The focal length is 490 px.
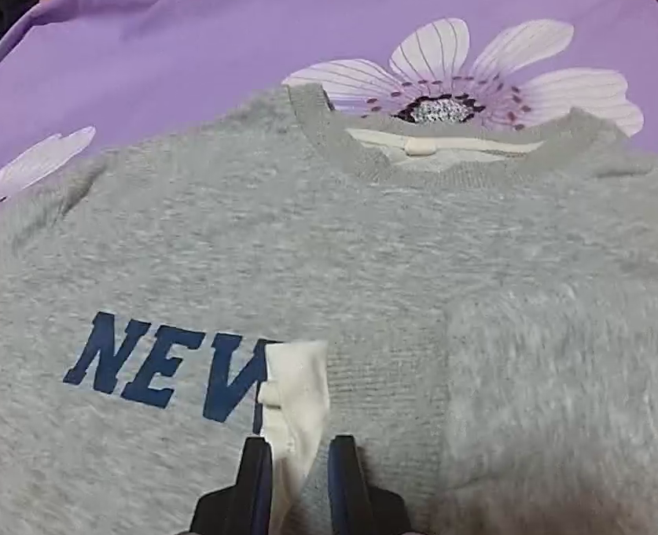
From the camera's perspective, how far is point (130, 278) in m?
0.20

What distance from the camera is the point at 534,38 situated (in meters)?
0.29

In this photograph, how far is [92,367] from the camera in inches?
6.46

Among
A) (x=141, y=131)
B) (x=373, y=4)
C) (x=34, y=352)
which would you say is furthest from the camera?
(x=373, y=4)

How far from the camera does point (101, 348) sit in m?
0.17

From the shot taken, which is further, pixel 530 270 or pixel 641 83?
pixel 641 83

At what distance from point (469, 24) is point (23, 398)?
1.172 ft

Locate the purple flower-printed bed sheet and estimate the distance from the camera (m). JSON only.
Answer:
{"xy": [222, 15], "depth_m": 0.393}

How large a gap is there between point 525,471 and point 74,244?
0.23 metres

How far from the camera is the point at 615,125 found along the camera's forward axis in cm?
21.0

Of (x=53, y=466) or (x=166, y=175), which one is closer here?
(x=53, y=466)

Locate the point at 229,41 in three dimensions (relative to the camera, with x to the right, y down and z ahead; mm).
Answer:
(-81, -194, 373)

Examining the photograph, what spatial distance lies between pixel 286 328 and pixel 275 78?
223 millimetres

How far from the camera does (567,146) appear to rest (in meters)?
0.21

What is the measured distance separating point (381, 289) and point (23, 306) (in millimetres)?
167

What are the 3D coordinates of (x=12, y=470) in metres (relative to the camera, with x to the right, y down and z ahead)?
(-0.113, 0.069, 0.134)

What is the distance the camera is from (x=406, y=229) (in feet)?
0.61

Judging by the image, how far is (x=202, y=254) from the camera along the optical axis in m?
0.20
